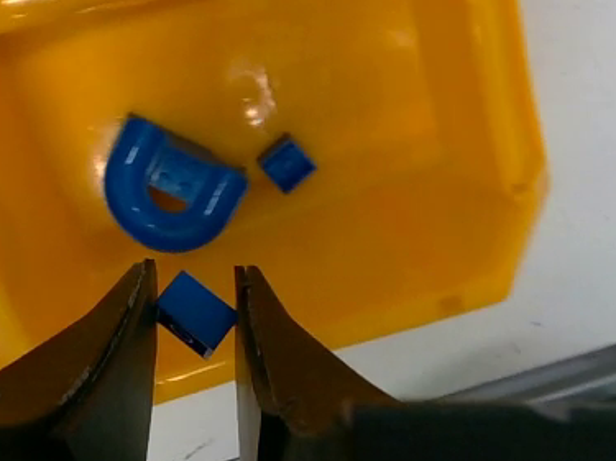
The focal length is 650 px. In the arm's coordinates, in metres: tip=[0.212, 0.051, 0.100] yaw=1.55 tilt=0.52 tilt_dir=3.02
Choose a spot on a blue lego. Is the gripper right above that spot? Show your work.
Blue lego: pixel (150, 159)
Spot straight below the gripper: (197, 277)
Gap right in the picture: about -0.016 m
Gap up in the picture: about 0.004 m
Picture right, in the arm's axes = (cos(yaw), sin(yaw)) = (cos(1.55), sin(1.55)) = (0.021, 1.000)
Picture up, in the arm's axes = (-sin(yaw), cos(yaw)) = (-1.000, 0.021)
Move = gap right * picture right + gap up * picture up = -0.016 * (0.021, 1.000) + 0.004 * (-1.000, 0.021) = (-0.004, -0.016) m
Target = tip + move = (0.212, 0.051) + (-0.004, -0.016) = (0.208, 0.035) m
Distance to move = sqrt((-0.004)^2 + (-0.016)^2) = 0.016 m
Lined up (within 0.02 m)? 0.016 < 0.02, so yes
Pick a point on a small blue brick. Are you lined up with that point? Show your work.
Small blue brick: pixel (194, 312)
Spot straight below the gripper: (197, 277)
Gap right in the picture: about -0.001 m
Gap up in the picture: about -0.003 m
Picture right, in the arm's axes = (cos(yaw), sin(yaw)) = (cos(1.55), sin(1.55)) = (0.021, 1.000)
Picture up, in the arm's axes = (-sin(yaw), cos(yaw)) = (-1.000, 0.021)
Move = gap right * picture right + gap up * picture up = -0.001 * (0.021, 1.000) + (-0.003) * (-1.000, 0.021) = (0.003, -0.001) m
Target = tip + move = (0.212, 0.051) + (0.003, -0.001) = (0.215, 0.050) m
Distance to move = sqrt(0.003^2 + (-0.001)^2) = 0.003 m
Lined up (within 0.02 m)? 0.003 < 0.02, so yes
